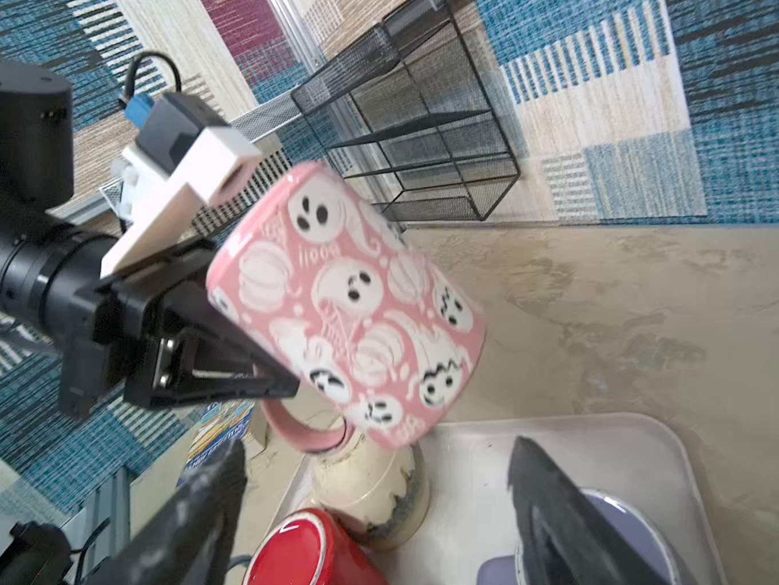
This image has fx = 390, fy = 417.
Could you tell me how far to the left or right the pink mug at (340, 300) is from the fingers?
left 1.4 centimeters
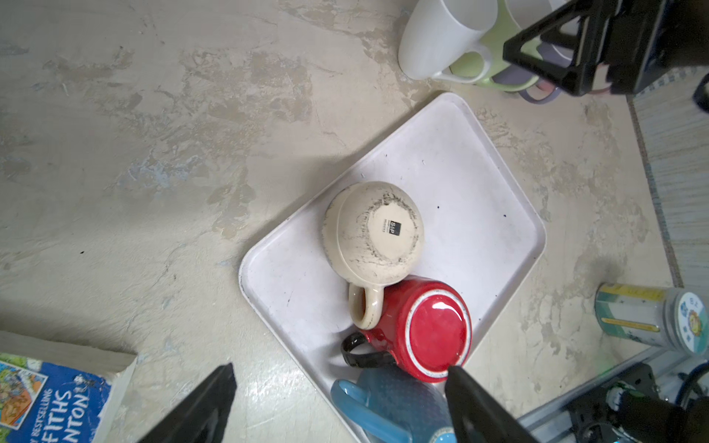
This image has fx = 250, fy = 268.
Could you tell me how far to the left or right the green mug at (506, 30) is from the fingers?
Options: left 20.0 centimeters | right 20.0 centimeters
right 20.0 centimeters
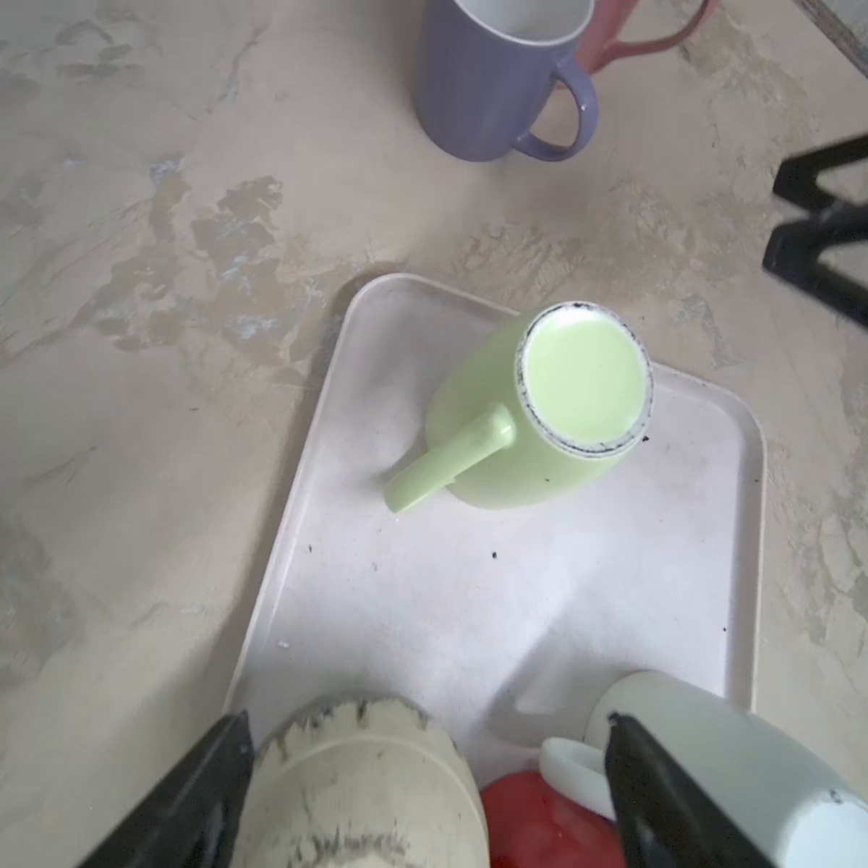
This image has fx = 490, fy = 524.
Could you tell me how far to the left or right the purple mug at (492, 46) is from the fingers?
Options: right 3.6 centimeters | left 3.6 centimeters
right 3.6 centimeters
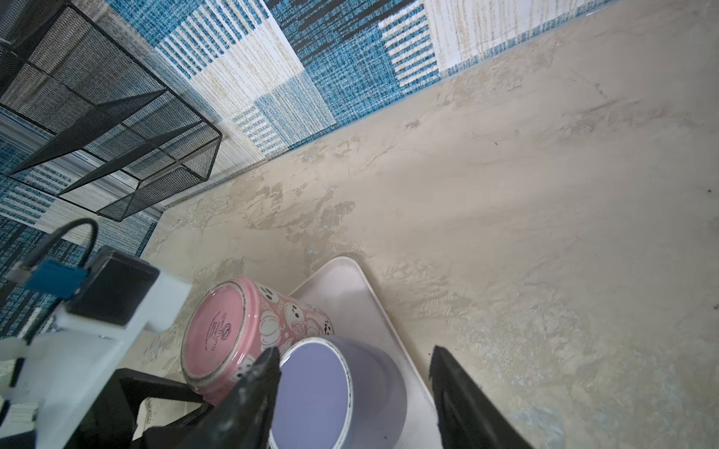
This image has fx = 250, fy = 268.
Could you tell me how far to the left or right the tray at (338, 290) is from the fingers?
left 1.8 centimeters
